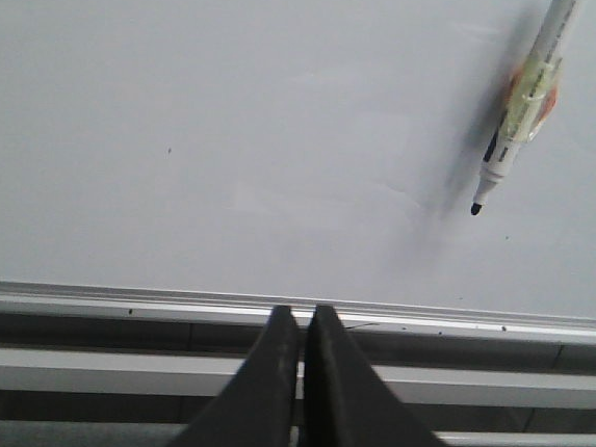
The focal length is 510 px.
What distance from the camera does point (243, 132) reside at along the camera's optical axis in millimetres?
263

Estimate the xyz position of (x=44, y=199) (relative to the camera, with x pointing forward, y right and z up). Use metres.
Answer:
(0.268, -0.131, 0.013)

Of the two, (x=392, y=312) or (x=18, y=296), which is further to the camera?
(x=392, y=312)

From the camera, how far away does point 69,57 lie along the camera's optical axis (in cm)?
23.9

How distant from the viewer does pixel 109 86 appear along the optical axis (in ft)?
0.81

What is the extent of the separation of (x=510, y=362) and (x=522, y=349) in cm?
1.4

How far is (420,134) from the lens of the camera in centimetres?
27.5

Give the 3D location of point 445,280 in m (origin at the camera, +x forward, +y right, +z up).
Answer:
(0.319, 0.092, -0.035)

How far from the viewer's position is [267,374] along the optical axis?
0.274ft

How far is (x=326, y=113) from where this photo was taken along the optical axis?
0.26m

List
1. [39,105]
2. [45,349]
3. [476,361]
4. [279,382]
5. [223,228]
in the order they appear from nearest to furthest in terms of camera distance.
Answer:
[279,382] < [39,105] < [223,228] < [45,349] < [476,361]

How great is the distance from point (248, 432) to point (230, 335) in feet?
0.87

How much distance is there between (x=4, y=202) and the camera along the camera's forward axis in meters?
0.27

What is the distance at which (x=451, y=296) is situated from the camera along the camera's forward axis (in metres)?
0.33

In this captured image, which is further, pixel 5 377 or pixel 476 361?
pixel 476 361

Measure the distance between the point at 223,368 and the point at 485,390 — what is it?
0.594 feet

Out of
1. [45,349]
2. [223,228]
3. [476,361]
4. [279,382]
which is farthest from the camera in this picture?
[476,361]

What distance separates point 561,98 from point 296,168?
0.15 m

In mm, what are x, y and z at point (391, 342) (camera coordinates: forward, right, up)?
(344, 62, -78)

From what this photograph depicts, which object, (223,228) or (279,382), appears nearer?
(279,382)

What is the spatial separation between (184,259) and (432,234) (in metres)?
0.14

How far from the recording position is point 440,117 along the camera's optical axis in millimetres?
272

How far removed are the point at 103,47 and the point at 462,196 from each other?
205 millimetres
